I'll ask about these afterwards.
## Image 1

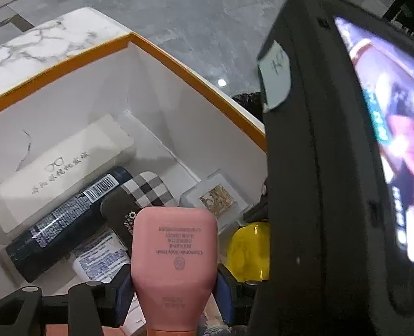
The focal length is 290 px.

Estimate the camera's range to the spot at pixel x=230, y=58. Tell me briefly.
Estimated at 110.1 cm.
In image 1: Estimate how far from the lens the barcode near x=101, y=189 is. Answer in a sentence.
Its depth is about 23.0 cm.
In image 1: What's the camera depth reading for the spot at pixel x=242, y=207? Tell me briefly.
Roughly 23.0 cm from the viewpoint.
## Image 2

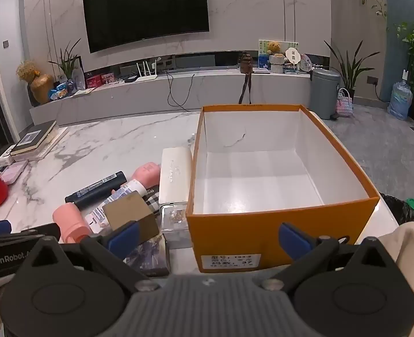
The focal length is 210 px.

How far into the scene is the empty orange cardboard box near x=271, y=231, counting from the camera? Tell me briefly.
Around 20.5 cm.
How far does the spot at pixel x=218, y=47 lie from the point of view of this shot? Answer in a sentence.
It's roughly 175.1 cm from the lens.
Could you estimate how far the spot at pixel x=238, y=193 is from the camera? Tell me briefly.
Estimated at 37.8 cm.
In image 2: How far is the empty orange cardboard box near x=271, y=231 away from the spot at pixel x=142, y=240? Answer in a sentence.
They're about 17.1 cm apart.
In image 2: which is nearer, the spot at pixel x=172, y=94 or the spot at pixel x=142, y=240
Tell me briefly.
Going with the spot at pixel x=142, y=240.
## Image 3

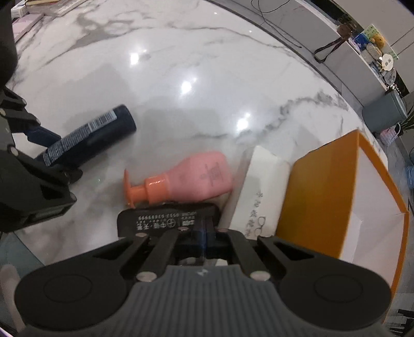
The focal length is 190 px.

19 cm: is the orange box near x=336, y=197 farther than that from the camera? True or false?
False
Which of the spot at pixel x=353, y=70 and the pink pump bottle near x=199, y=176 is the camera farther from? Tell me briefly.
Farther: the spot at pixel x=353, y=70
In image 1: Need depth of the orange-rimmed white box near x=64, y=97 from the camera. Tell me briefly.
23.9 cm or so.
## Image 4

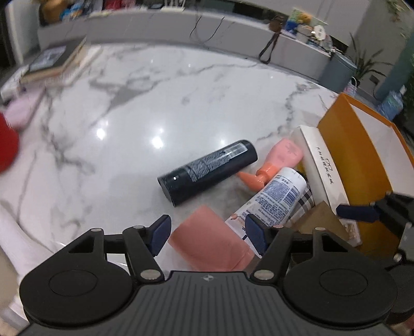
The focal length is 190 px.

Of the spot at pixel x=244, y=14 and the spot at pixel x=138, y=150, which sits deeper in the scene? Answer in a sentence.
It would be the spot at pixel x=244, y=14.
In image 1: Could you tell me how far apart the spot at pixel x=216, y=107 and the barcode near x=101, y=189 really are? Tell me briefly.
approx 11.3 cm
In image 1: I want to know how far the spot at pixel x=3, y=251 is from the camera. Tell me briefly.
Close to 20.3 cm.
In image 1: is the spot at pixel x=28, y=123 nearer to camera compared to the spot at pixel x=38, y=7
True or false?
True
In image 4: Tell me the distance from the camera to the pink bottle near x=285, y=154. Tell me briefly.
Maybe 25.3 cm.
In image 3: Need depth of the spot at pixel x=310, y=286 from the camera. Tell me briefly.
Approximately 4.8 cm.
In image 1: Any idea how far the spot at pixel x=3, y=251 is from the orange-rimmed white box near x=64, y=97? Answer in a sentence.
The distance is about 14.9 cm.
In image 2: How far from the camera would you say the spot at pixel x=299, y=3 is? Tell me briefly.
About 139.8 cm.
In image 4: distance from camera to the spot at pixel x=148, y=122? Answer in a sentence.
That's 29.8 cm.
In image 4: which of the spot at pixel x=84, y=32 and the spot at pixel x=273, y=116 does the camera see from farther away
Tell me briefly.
The spot at pixel x=84, y=32, by depth.
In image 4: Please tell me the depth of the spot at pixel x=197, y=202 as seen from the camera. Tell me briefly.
Estimated at 23.9 cm.
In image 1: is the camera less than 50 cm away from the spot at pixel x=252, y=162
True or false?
True
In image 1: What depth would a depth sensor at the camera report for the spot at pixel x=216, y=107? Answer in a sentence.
The depth is 21.0 cm.
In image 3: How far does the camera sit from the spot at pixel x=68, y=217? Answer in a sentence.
It's about 16.7 cm away.
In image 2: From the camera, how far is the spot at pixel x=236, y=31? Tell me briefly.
164.5 cm, roughly.
